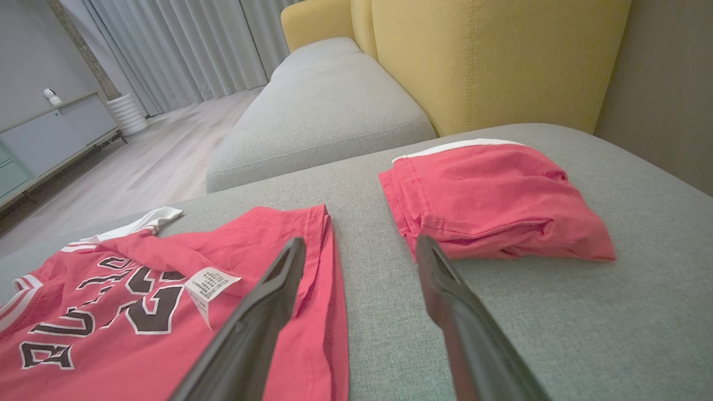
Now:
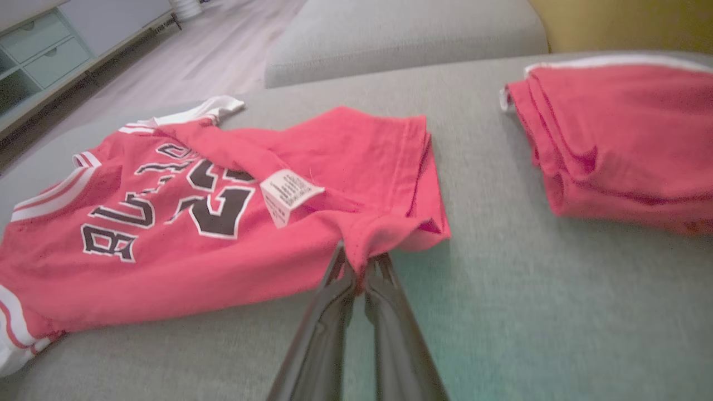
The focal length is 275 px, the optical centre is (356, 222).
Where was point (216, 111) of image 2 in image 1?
[155, 222]
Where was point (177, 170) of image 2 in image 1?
[117, 280]
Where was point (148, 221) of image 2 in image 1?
[88, 331]
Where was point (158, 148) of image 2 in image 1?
[100, 262]
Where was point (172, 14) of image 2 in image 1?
[118, 131]
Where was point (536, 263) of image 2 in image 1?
[410, 302]
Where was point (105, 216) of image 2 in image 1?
[45, 332]
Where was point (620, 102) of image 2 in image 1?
[443, 177]
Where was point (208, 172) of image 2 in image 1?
[146, 278]
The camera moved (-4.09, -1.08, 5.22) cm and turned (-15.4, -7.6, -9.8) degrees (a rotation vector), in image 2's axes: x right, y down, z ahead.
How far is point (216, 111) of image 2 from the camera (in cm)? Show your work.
In image 1: (155, 222)
Lens distortion: small
Without the rotation = (155, 222) rotated by (15.4, 7.6, 9.8) degrees = (207, 119)
Shift in x = 207 − 216 = -9 px, too small to triangulate
Depth by eye ≈ 33.1 cm
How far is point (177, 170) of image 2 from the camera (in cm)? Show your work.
In image 1: (117, 280)
Lens distortion: small
Without the rotation = (117, 280) rotated by (15.4, 7.6, 9.8) degrees = (175, 169)
Shift in x = 175 − 177 = -2 px, too small to triangulate
Depth by eye ≈ 25.0 cm
